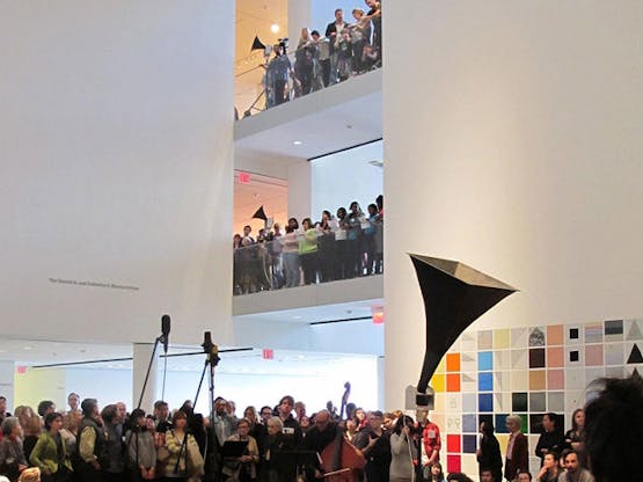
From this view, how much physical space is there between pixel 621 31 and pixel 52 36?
10.1 metres

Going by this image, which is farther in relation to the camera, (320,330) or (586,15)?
(320,330)

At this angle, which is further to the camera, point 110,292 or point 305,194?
point 305,194

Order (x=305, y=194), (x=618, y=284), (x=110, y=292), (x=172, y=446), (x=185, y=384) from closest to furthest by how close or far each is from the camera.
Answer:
(x=618, y=284)
(x=172, y=446)
(x=110, y=292)
(x=305, y=194)
(x=185, y=384)

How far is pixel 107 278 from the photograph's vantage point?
16.6m

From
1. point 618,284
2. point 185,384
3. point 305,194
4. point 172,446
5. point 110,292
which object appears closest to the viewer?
point 618,284

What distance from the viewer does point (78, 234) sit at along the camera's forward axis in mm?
16293

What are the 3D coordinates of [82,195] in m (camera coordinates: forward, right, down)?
(16.40, -3.75, -0.72)

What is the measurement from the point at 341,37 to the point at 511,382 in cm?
840

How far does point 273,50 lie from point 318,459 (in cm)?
881

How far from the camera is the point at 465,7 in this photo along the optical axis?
10.2 m

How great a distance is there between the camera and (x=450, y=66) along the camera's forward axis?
10221 millimetres

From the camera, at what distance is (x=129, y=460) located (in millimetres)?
11332

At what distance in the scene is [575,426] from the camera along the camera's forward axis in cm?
866

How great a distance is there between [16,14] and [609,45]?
33.1 feet

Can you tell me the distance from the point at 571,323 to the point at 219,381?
21.0 meters

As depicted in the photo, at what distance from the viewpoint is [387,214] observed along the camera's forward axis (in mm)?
10604

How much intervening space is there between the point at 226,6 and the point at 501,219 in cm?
1032

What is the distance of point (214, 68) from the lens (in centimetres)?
1812

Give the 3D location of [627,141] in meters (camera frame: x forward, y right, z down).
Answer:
(8.69, 2.53, -0.82)

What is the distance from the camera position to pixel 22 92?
15806mm

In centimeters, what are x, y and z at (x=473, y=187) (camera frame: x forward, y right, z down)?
(980, 142, -50)
